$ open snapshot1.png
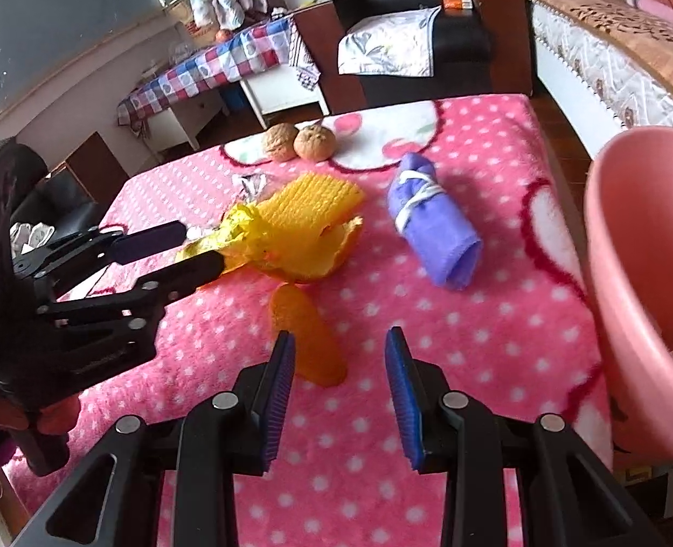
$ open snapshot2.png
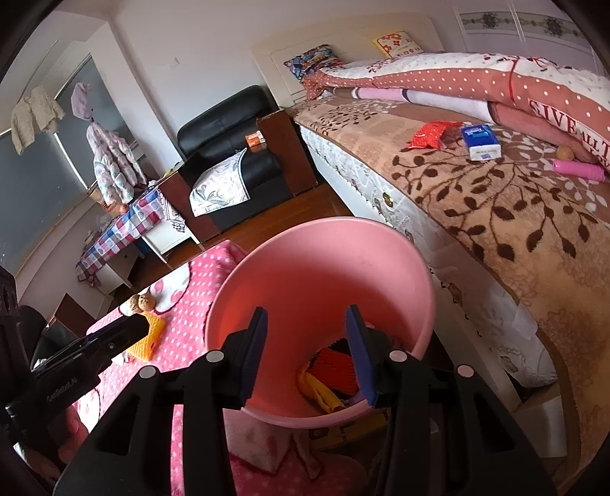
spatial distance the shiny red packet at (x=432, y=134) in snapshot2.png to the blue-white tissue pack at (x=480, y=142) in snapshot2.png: 8.7 centimetres.
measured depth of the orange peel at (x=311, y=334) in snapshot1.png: 16.2 centimetres.
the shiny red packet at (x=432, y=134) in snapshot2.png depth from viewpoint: 31.1 centimetres.
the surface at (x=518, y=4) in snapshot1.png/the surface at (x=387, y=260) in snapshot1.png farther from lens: The surface at (x=518, y=4) in snapshot1.png.
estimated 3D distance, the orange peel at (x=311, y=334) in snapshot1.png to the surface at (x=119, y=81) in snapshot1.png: 226.4 centimetres.
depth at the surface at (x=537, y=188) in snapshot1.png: 17.4 centimetres.
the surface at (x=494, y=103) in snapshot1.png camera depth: 24.2 centimetres.
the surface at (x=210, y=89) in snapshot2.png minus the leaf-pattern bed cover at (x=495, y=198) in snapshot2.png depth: 127.1 centimetres.
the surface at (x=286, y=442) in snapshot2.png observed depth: 20.2 centimetres.
